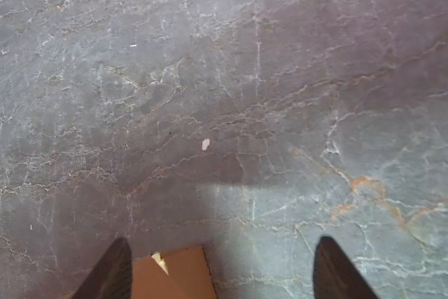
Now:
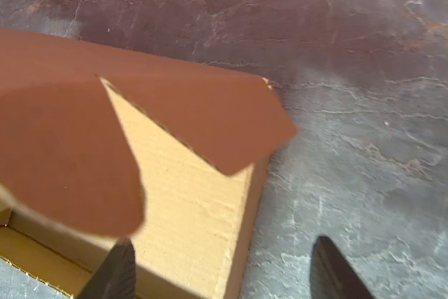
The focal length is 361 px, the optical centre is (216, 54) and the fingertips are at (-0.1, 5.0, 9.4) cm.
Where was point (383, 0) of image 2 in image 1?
[296, 152]
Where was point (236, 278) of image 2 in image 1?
out of view
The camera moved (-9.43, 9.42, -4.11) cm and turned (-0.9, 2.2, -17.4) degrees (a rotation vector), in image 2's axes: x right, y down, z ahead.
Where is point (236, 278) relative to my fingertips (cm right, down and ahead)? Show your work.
In image 1: out of view, so can't triangulate
Estimated depth ≈ 20.5 cm
Right of the camera ≈ 1.1 cm
Down from the camera ≈ 12.0 cm
Offset = (right, down, depth) - fingertips = (1.1, 12.0, 20.5) - (-0.1, 5.0, 9.4) = (1.2, 7.0, 11.1) cm
Between the fingers? no
